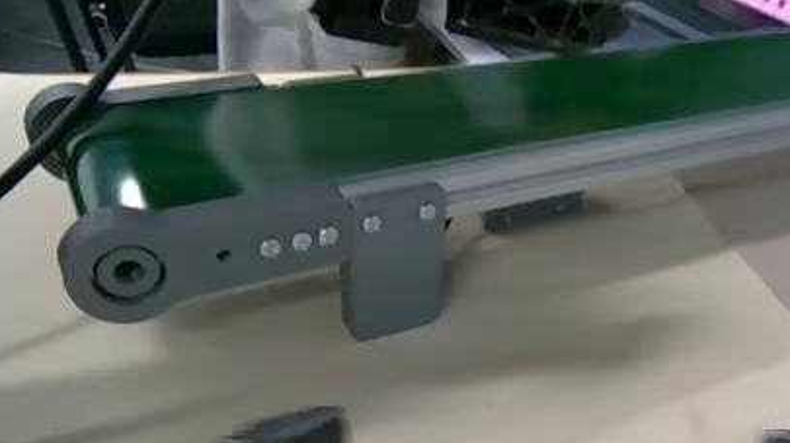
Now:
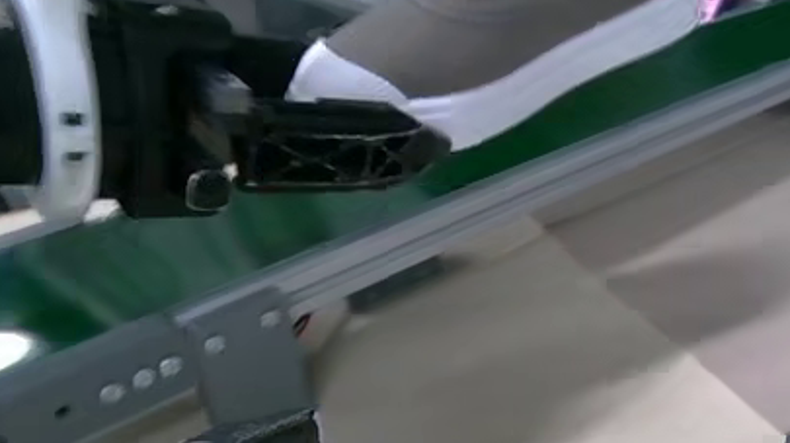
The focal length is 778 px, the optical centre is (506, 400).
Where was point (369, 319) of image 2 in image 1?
[503, 240]
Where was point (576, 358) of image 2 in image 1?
[700, 320]
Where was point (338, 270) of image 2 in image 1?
[497, 180]
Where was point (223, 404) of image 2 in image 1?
[362, 286]
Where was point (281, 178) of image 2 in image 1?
moved
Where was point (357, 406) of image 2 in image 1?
[481, 319]
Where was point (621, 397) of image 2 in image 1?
[740, 367]
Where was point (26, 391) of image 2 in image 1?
[194, 227]
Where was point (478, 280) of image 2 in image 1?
[614, 225]
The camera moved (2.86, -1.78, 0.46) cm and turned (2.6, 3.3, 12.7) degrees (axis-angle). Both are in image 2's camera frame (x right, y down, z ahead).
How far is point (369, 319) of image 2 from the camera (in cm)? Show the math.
Match in image 1: (503, 240)
Lens distortion: small
With the camera's turn undone = (503, 240) rotated by (-2.6, -3.3, -12.7) degrees = (428, 285)
Disparity in x = 428 - 369 = 59 px
Pixels from centre = 428 - 506 = -78 px
Depth = (focal length * move right - pixels from centre * move ahead) / disparity = (778 * 2.86 - (-78) * 0.46) / 59 = (2225.08 - (-35.88)) / 59 = 2260.96 / 59 = 38.3 cm
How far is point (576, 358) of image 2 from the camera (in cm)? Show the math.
Match in image 1: (700, 320)
Lens distortion: small
With the camera's turn undone = (700, 320) rotated by (-2.6, -3.3, -12.7) degrees = (635, 321)
Disparity in x = 635 - 576 = 59 px
Pixels from centre = 635 - 506 = 129 px
Depth = (focal length * move right - pixels from centre * move ahead) / disparity = (778 * 2.86 - 129 * 0.46) / 59 = (2225.08 - 59.34) / 59 = 2165.74 / 59 = 36.7 cm
